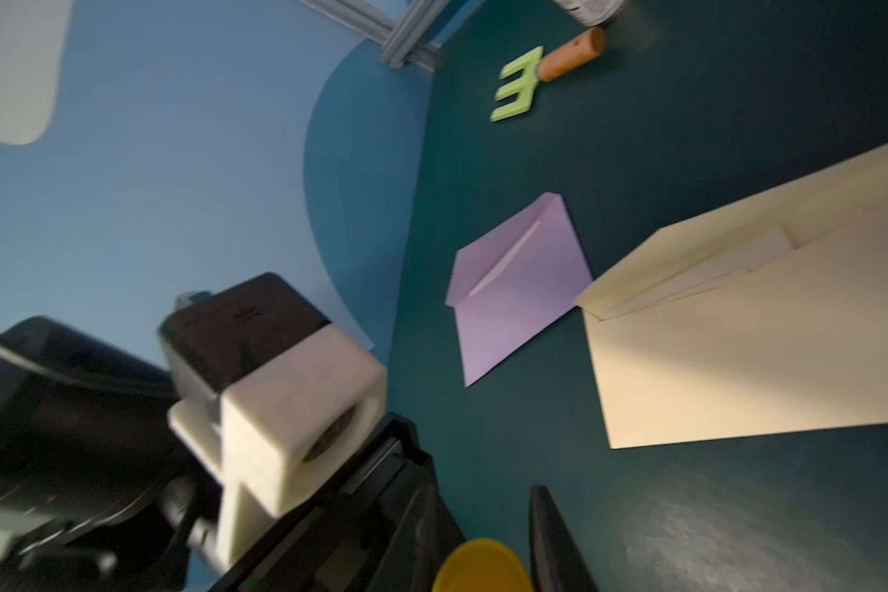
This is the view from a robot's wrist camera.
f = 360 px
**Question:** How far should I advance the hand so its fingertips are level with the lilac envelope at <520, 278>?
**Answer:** 31.9 centimetres

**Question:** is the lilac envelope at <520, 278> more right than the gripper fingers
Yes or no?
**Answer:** yes

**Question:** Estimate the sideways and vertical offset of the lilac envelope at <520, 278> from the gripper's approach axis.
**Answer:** 4.7 centimetres right, 7.2 centimetres down

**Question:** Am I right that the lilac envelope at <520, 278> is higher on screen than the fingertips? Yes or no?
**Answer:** yes

